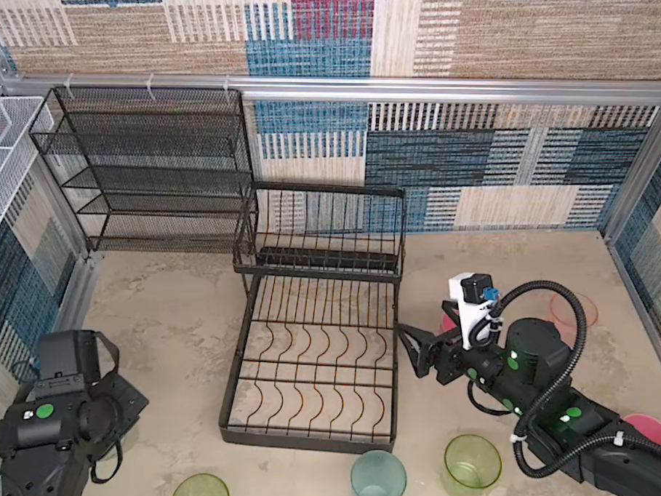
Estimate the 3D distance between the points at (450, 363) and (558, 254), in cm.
63.5
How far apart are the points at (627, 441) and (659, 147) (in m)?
0.763
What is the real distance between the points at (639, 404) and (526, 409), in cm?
46.7
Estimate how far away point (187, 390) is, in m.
0.998
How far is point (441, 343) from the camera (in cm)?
70.4
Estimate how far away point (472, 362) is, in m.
0.697
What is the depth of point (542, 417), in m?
0.614
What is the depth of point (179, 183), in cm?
116.3
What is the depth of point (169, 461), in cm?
91.6
